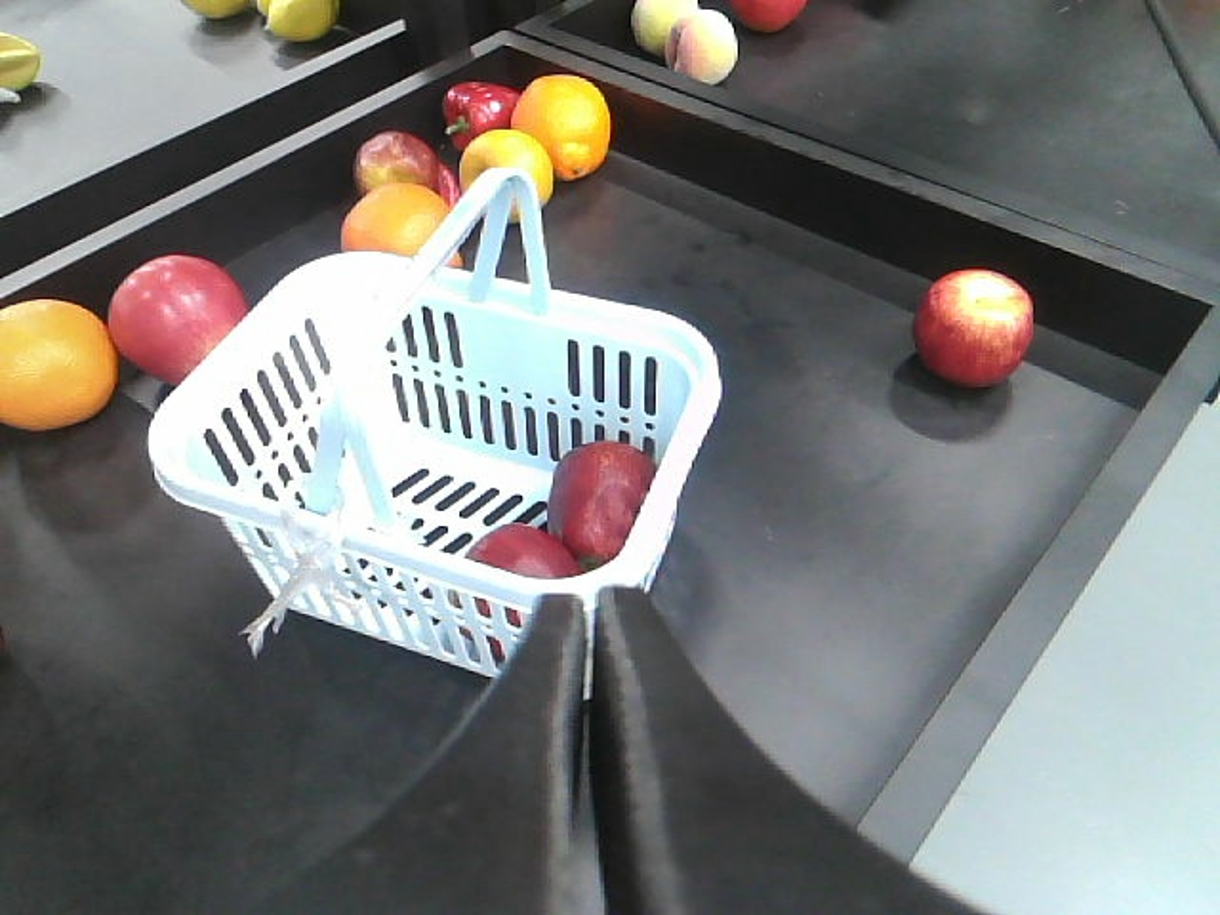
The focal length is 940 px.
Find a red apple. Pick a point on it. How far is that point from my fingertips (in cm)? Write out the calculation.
Where the fingertips would meet: at (589, 648), depth ~ 12.0 cm
Red apple: at (976, 313), depth ~ 63.8 cm
Forward = object depth - fingertip depth = 63.8 - 12.0 = 51.8 cm
Right of the fingertips ~ 26.3 cm
Down from the fingertips ~ -9.8 cm
Distance = sqrt(forward**2 + right**2 + down**2) = sqrt(51.8**2 + 26.3**2 + (-9.8)**2) = 58.9 cm
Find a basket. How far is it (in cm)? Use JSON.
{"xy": [387, 410], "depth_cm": 65.1}
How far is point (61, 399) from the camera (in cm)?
66.1
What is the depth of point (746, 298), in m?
0.774
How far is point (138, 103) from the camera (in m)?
1.040
